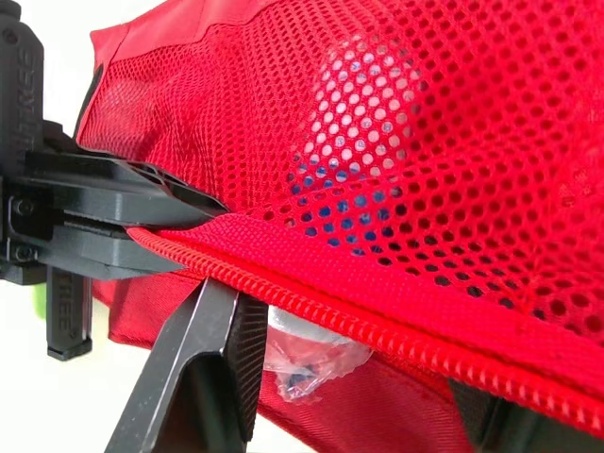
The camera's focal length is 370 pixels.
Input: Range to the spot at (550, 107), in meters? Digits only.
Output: 0.090
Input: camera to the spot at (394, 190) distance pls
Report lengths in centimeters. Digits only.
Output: 9.9
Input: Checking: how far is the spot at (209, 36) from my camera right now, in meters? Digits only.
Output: 0.189
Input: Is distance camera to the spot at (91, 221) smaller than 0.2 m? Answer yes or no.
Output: Yes.
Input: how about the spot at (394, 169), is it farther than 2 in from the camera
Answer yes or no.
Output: Yes.
